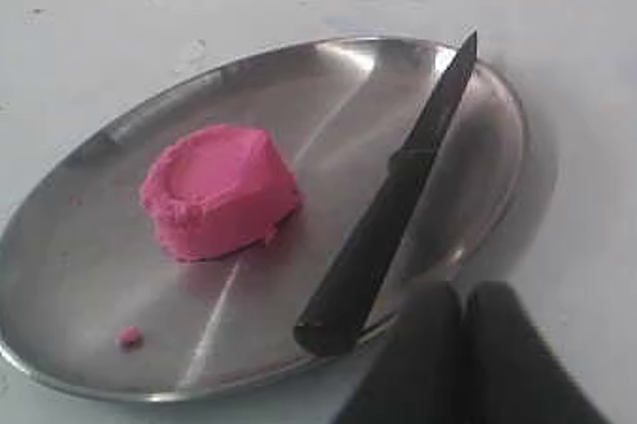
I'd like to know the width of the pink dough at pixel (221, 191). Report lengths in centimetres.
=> Approximately 6.7 cm.
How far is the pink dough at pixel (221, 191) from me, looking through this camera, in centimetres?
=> Approximately 42.5 cm.
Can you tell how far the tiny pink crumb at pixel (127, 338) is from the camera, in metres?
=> Approximately 0.396 m.
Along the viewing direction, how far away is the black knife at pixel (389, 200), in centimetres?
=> Approximately 39.2 cm.
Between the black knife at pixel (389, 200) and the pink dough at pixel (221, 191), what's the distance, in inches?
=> Approximately 3.4 in.
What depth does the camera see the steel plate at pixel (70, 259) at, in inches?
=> Approximately 18.1 in.
